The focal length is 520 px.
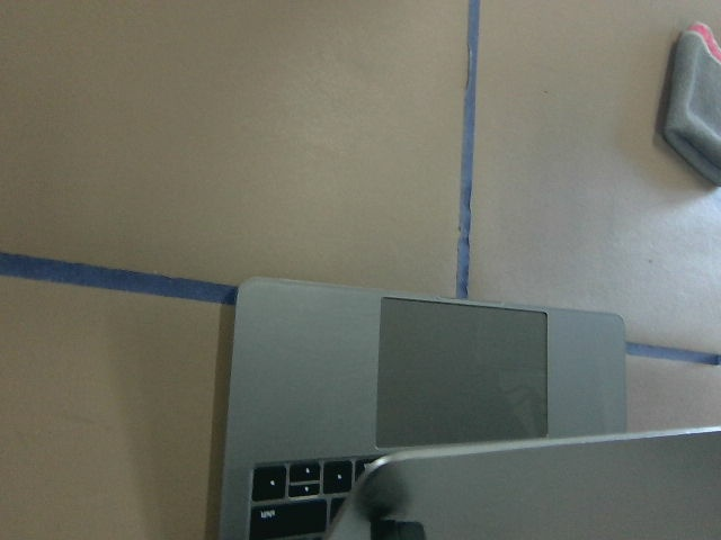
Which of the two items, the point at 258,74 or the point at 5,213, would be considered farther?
the point at 258,74

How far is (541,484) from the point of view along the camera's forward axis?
181mm

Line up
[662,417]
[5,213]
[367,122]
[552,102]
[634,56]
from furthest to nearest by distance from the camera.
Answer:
[634,56], [662,417], [552,102], [367,122], [5,213]

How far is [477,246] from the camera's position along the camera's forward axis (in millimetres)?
356

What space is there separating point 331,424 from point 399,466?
131mm

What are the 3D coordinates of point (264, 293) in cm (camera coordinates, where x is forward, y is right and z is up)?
(27.1, -5.0, -1.0)

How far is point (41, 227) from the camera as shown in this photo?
0.233 m

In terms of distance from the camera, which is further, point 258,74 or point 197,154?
point 258,74

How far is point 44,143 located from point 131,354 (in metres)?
0.104

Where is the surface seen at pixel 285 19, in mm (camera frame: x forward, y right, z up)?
(302, -43, 146)

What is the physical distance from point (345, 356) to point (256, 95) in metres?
0.152

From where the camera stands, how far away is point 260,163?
286 millimetres

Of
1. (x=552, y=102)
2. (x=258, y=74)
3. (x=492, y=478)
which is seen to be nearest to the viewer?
(x=492, y=478)

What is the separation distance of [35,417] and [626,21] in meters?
0.533

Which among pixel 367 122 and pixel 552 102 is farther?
pixel 552 102

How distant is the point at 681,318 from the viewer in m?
0.462

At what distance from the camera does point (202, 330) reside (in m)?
0.262

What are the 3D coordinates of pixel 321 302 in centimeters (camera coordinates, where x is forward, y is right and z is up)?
(28.6, -2.2, -1.6)

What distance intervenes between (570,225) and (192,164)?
283 millimetres

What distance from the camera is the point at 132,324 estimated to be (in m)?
0.247

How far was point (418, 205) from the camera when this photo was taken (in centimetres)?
33.5

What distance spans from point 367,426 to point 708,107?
438mm

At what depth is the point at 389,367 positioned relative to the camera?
303 millimetres
